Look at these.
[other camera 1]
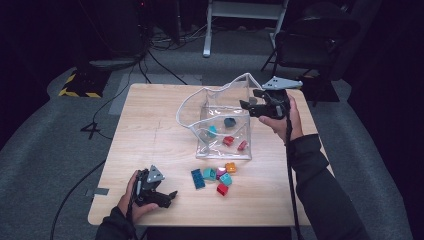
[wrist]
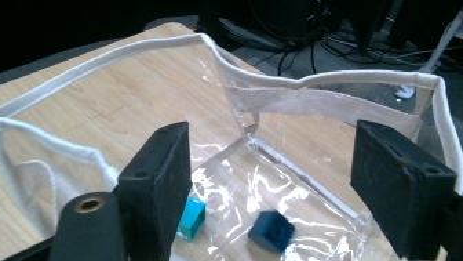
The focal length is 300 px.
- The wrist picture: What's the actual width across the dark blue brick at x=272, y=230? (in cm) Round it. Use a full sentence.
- The true width of the dark blue brick at x=272, y=230 is 4 cm.
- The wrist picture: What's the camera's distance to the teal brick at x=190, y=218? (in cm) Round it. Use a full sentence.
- The camera sees the teal brick at x=190, y=218 at a depth of 29 cm.
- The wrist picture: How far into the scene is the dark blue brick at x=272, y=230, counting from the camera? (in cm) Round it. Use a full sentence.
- The camera is separated from the dark blue brick at x=272, y=230 by 30 cm.
